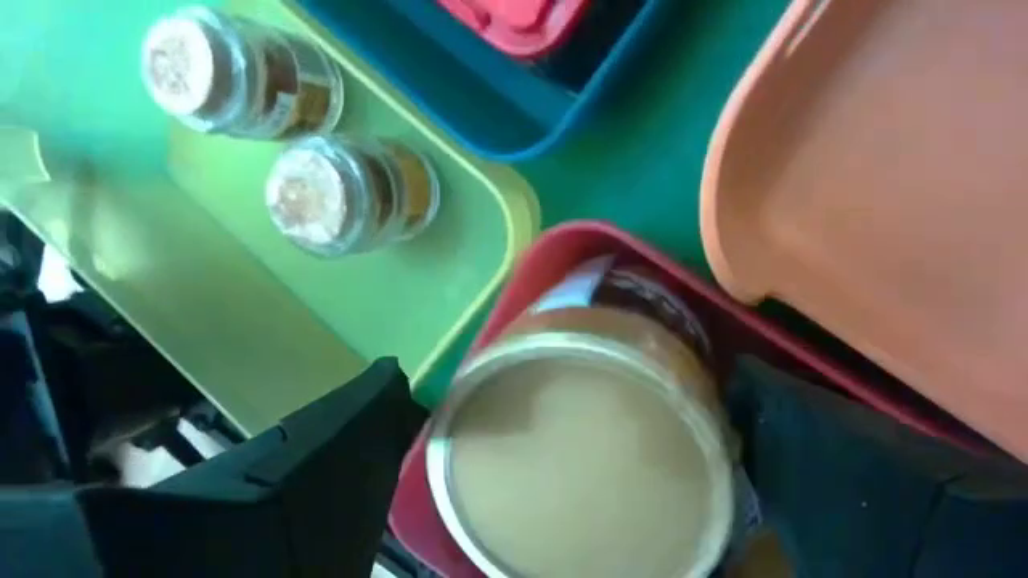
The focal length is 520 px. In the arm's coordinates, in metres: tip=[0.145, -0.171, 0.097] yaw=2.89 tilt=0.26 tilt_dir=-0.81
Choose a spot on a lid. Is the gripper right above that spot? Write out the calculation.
Lid: at (580, 472)
Spot straight below the gripper: (566, 384)
Offset right in the image ≈ 0.004 m
Offset up in the image ≈ -0.012 m
Image right, in the arm's axes = (cos(yaw), sin(yaw)) = (cos(2.89), sin(2.89)) = (-0.969, 0.249)
Image up, in the arm's axes = (-sin(yaw), cos(yaw)) = (-0.249, -0.969)
Move = offset right × image right + offset up × image up = 0.004 × (-0.969, 0.249) + (-0.012) × (-0.249, -0.969) = (-0.001, 0.013) m
New position = tip + move = (0.145, -0.171) + (-0.001, 0.013) = (0.144, -0.158) m
Length of the move = √((-0.001)² + 0.013²) = 0.013 m
Lined up (within 0.02 m)? 0.013 < 0.02, so yes
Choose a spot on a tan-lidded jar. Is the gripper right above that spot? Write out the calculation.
Tan-lidded jar: at (350, 191)
Spot straight below the gripper: (566, 384)
Offset right in the image ≈ -0.077 m
Offset up in the image ≈ 0.039 m
Image right, in the arm's axes = (cos(yaw), sin(yaw)) = (cos(2.89), sin(2.89)) = (-0.969, 0.249)
Image up, in the arm's axes = (-sin(yaw), cos(yaw)) = (-0.249, -0.969)
Move = offset right × image right + offset up × image up = -0.077 × (-0.969, 0.249) + 0.039 × (-0.249, -0.969) = (0.065, -0.057) m
New position = tip + move = (0.145, -0.171) + (0.065, -0.057) = (0.210, -0.228) m
Length of the move = √(0.065² + (-0.057)²) = 0.086 m
Lined up (within 0.02 m)? 0.086 ≥ 0.02, so no
